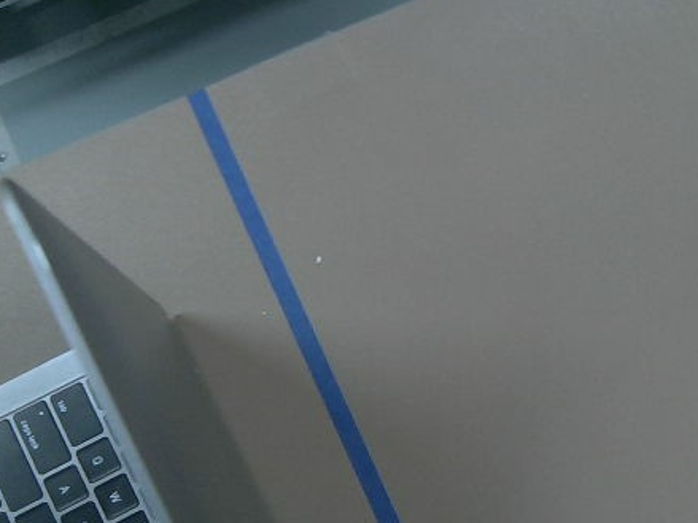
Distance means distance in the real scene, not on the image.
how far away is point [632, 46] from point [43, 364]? I get 341 millimeters.
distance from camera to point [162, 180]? Estimated at 387 millimeters.
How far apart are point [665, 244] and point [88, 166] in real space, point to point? The distance is about 300 millimeters.
